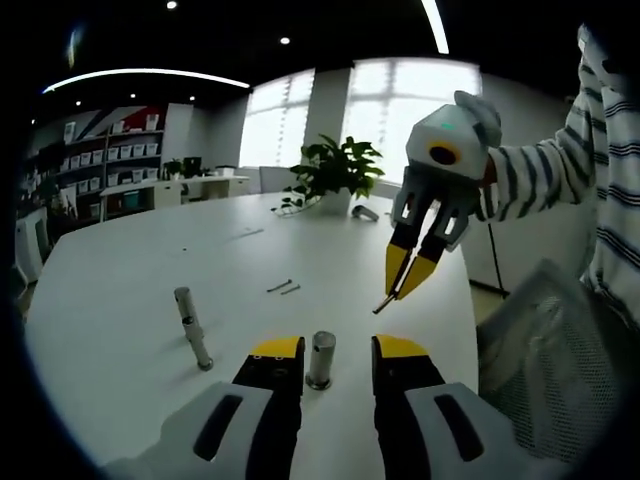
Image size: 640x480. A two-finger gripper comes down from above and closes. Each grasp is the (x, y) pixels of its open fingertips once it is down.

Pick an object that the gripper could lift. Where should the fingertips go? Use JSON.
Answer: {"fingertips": [[175, 342], [220, 345]]}

